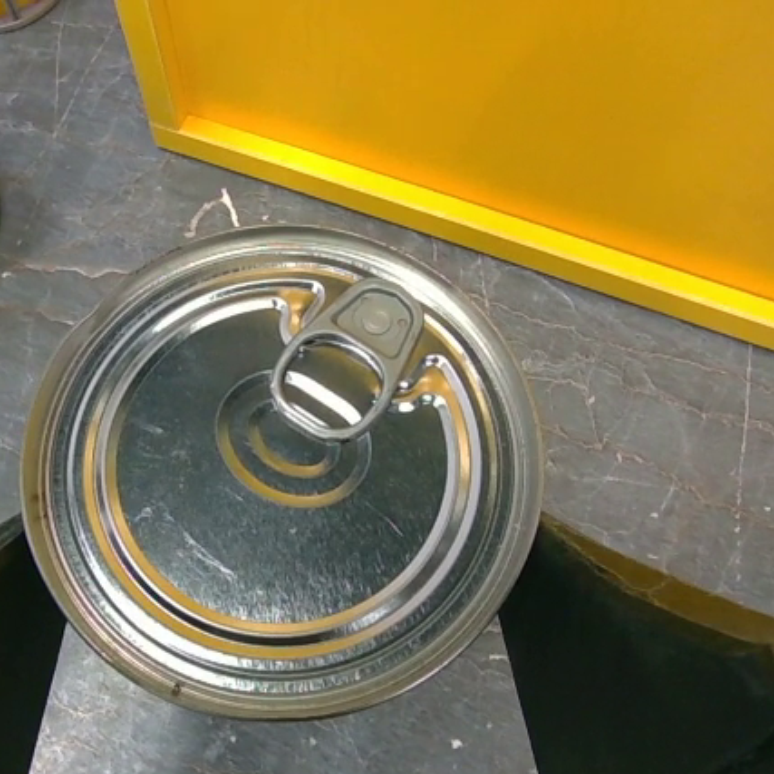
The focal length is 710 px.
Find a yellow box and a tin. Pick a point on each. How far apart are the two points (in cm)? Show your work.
Yellow box: at (660, 154), depth: about 19.7 cm
Tin: at (281, 454), depth: about 11.5 cm
Difference in the image plane: about 13.4 cm
Depth difference = 19.7 - 11.5 = 8.2 cm
Straight-line distance = sqrt(difference in the image plane^2 + depth difference^2) = sqrt(13.4^2 + 8.2^2) = 15.7 cm
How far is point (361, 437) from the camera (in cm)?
11.3
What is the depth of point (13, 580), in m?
0.115
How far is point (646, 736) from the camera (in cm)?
8.4
